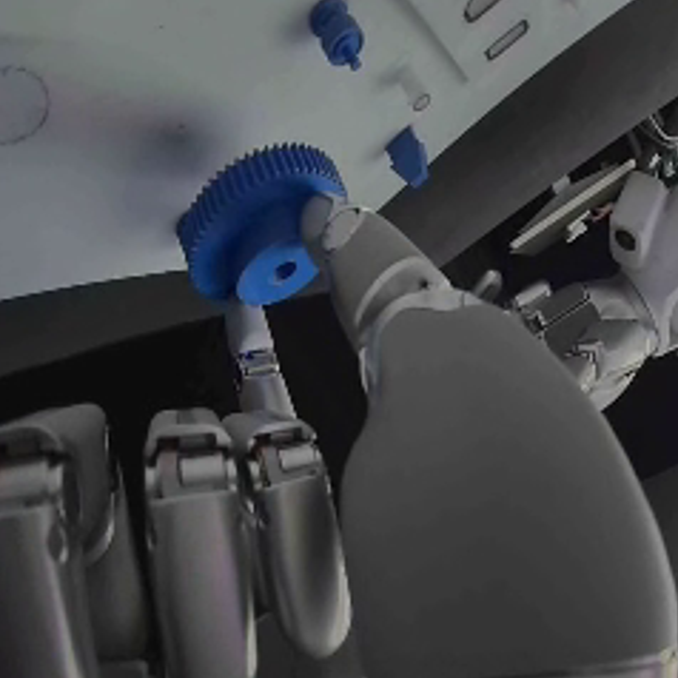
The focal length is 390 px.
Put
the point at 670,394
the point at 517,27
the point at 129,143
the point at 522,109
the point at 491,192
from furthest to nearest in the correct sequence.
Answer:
the point at 670,394 → the point at 491,192 → the point at 522,109 → the point at 517,27 → the point at 129,143

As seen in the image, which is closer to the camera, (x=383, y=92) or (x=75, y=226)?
(x=75, y=226)

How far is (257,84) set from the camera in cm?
13.0

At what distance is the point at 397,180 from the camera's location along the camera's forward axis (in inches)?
10.65

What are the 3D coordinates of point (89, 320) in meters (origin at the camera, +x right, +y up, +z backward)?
(-0.147, 0.011, -0.200)

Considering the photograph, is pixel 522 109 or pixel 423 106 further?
pixel 522 109

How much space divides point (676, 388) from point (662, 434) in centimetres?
32.0

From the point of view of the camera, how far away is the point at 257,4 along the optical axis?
0.330 ft

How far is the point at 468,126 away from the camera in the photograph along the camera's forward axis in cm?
24.5

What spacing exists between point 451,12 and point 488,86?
0.095 metres

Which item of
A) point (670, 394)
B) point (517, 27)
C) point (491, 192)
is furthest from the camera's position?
point (670, 394)

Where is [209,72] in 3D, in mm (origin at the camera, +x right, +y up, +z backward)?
(-43, 71, -113)

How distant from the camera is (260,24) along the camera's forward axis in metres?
0.108

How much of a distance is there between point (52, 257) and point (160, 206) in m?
0.051

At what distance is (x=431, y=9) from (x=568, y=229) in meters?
1.993

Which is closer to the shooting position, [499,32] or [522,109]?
[499,32]

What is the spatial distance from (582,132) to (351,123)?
36.6 cm

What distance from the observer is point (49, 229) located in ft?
0.408

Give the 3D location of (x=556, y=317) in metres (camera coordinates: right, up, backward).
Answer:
(0.165, 0.015, -0.263)

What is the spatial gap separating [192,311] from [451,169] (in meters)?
0.233

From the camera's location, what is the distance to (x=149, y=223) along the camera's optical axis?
6.38 inches

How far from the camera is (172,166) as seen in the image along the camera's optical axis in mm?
141

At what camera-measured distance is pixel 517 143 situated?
1.073 feet
